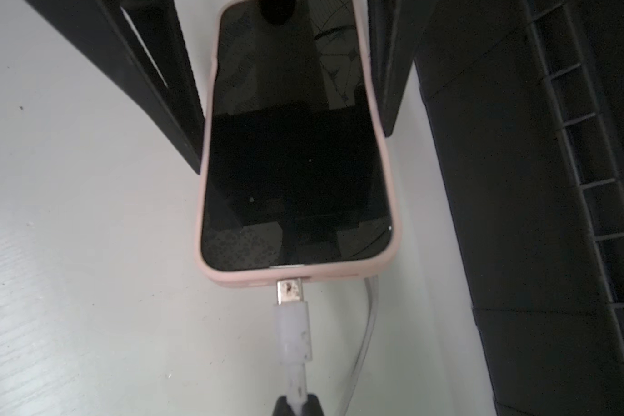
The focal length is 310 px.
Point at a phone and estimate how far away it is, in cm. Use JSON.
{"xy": [296, 198], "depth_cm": 9.4}
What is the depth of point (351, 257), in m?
0.085
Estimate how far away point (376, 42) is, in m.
0.092
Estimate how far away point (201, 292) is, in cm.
18.8
